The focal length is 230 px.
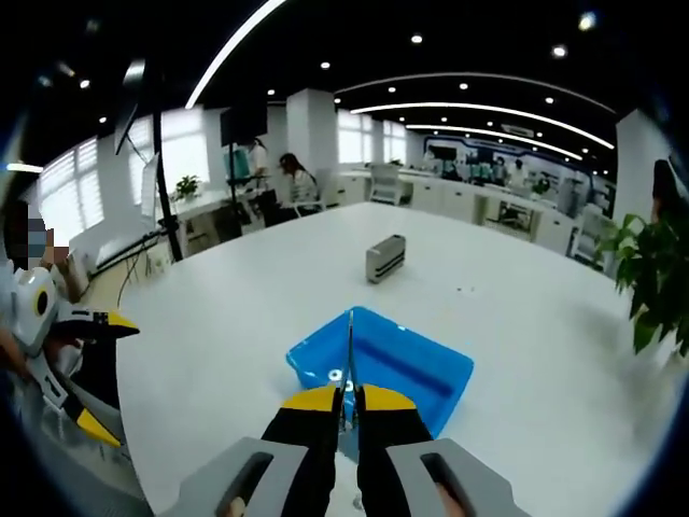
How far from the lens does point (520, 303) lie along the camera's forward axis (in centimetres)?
36.3

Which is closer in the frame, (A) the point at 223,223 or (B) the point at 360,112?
(A) the point at 223,223

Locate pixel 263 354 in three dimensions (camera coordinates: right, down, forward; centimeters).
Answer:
(-11.5, 10.9, 28.4)

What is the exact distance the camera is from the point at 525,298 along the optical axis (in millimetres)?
376

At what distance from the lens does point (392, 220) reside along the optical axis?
0.854m

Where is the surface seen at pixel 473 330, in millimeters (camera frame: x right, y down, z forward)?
(199, 86, 315)

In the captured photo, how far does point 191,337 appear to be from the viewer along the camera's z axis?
0.300 metres

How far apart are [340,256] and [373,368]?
1.110 ft

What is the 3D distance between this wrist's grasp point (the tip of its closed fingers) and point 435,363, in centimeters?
14.9

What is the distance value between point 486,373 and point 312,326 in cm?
25.9

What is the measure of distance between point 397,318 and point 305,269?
0.800 ft

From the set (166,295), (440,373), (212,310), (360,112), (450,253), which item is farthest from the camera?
(360,112)

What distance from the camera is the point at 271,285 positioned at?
1.445 feet

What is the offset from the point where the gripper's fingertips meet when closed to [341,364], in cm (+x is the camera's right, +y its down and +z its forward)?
(-1.1, 5.0, 14.6)

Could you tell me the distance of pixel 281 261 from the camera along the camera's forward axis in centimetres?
54.3

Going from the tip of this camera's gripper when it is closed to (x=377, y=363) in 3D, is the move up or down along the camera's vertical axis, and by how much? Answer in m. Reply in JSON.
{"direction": "down", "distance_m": 0.049}

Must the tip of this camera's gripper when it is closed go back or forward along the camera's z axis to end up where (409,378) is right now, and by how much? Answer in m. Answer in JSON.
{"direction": "forward", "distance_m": 0.121}

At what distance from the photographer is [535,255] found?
0.572m

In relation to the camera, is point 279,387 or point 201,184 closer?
point 279,387

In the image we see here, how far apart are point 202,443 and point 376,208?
1.041 metres

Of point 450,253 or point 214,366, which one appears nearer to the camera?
point 214,366

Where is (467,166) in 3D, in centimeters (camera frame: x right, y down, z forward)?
(281.5, -255.6, 434.7)

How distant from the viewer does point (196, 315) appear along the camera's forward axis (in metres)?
0.353

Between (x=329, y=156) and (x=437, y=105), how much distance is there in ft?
8.419

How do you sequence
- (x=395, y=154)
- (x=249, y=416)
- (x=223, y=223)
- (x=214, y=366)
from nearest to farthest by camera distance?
(x=249, y=416) < (x=214, y=366) < (x=223, y=223) < (x=395, y=154)

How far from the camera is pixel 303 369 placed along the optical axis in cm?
21.1

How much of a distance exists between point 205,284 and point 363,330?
379 mm
